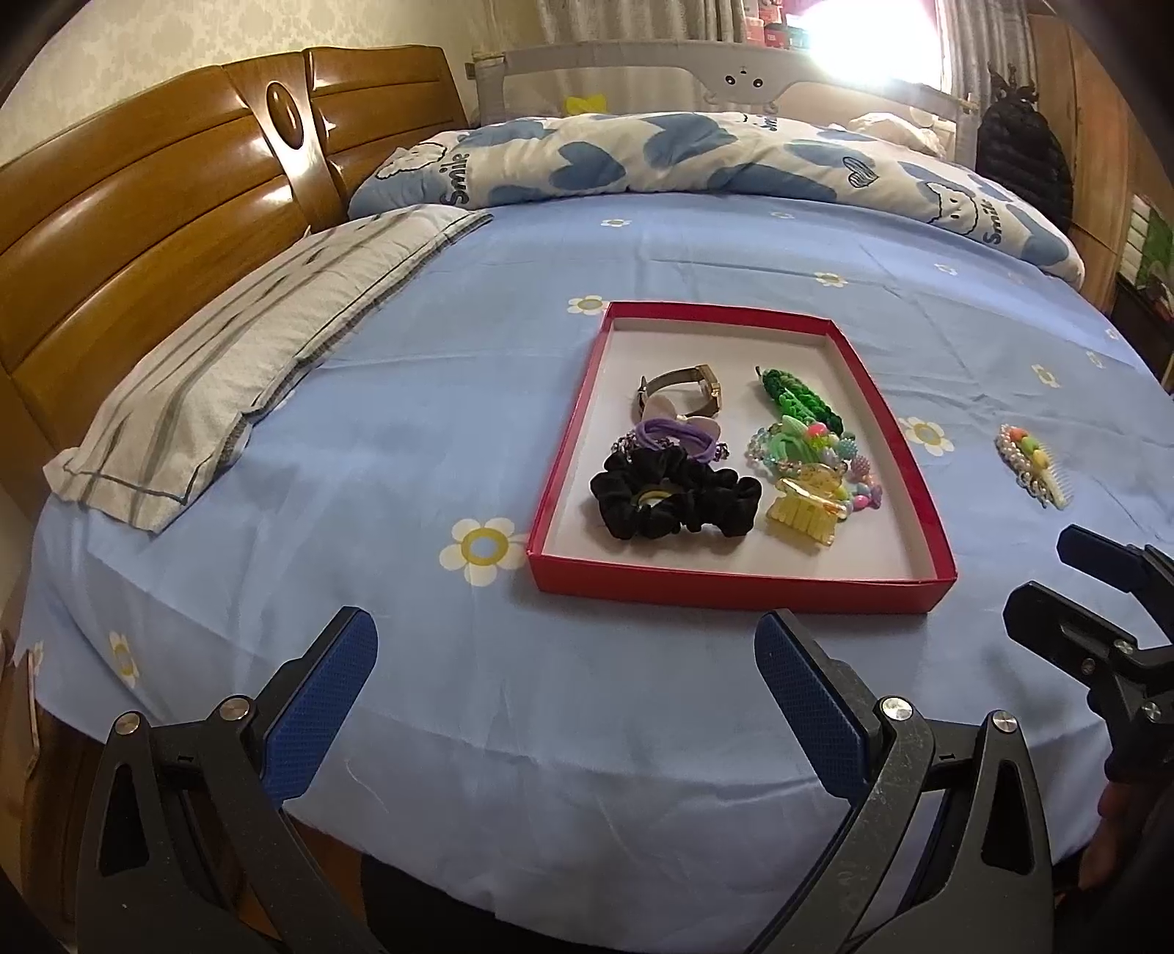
Question: What's the range from the camera to the blue-and-white quilt located at (519, 160)? Report lengths in cm. Tell me briefly.
Answer: Looking through the camera, the blue-and-white quilt located at (519, 160) is about 73.7 cm away.

Question: How long is the black scrunchie in reality? Report lengths in cm. Tell me briefly.
Answer: Lengthwise, the black scrunchie comes in at around 8.8 cm.

Question: What's the depth to the shallow red box located at (890, 561)? Report lengths in cm. Tell me briefly.
Answer: The camera sees the shallow red box located at (890, 561) at a depth of 19.8 cm.

